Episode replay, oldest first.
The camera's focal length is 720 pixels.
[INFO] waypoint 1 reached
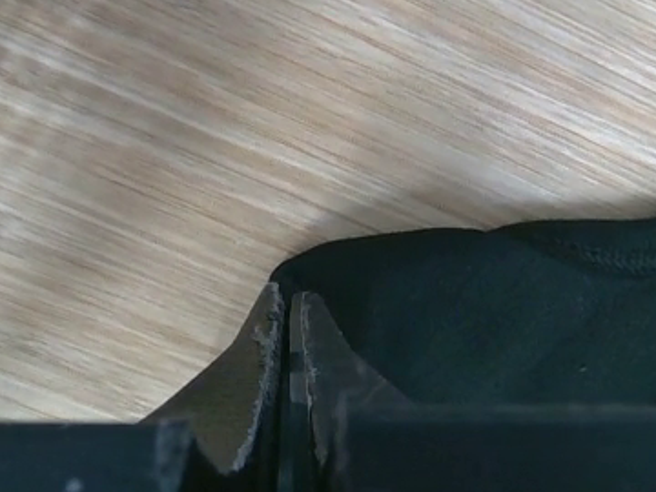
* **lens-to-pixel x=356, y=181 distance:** 0.161 metres.
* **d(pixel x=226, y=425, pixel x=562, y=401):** 0.119 metres.
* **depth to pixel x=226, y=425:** 0.081 metres.
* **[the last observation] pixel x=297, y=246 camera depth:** 0.163 metres.
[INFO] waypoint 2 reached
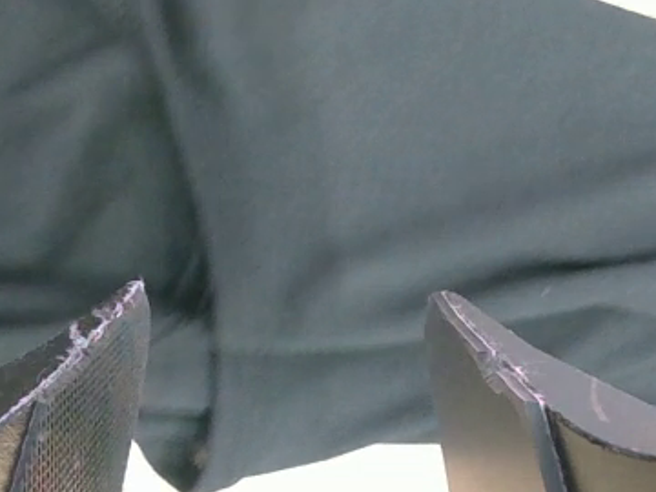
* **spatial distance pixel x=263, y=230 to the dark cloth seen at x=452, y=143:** 0.071 metres.
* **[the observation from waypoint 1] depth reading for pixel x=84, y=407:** 0.168 metres.
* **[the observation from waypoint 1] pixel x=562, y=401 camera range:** 0.177 metres.
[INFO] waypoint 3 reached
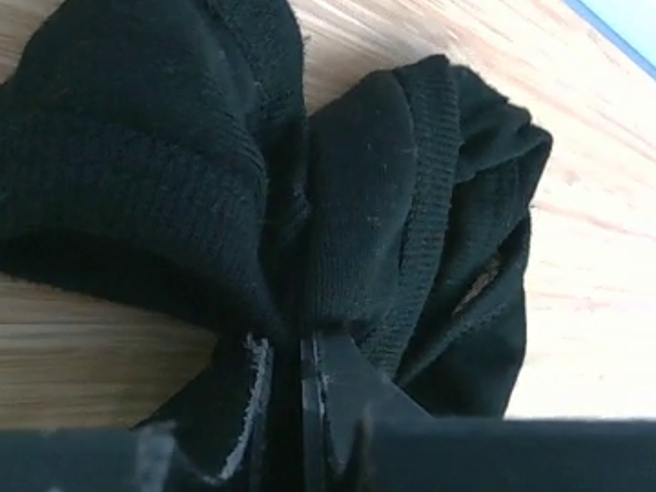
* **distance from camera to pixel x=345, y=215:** 0.135 metres.
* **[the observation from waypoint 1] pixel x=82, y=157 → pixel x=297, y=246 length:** 0.051 metres.
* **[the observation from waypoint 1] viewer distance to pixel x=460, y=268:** 0.165 metres.
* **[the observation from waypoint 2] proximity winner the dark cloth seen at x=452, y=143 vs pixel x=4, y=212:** Pixel x=4, y=212.
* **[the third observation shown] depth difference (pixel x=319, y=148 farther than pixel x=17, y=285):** 0.029 metres.
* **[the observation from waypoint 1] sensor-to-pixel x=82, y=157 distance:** 0.154 metres.
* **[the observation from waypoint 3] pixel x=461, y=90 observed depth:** 0.173 metres.
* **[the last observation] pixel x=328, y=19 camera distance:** 0.150 metres.
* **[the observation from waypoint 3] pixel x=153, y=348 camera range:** 0.134 metres.
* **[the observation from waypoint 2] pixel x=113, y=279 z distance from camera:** 0.212 metres.
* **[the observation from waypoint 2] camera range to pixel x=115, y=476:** 0.124 metres.
